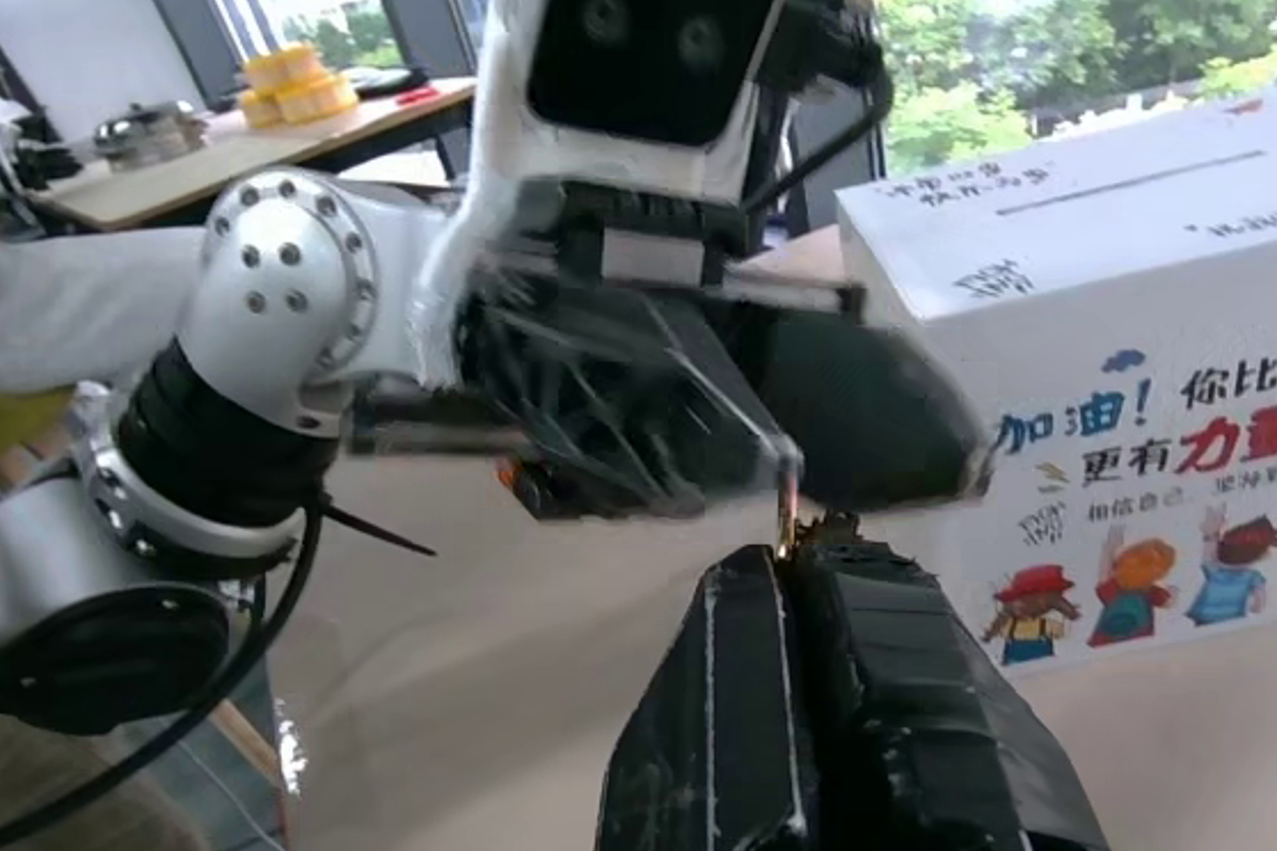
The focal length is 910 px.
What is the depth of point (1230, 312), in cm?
25.9
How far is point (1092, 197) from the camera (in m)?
0.294
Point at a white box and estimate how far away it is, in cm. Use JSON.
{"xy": [1179, 303], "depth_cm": 25.8}
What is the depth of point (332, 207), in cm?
23.6
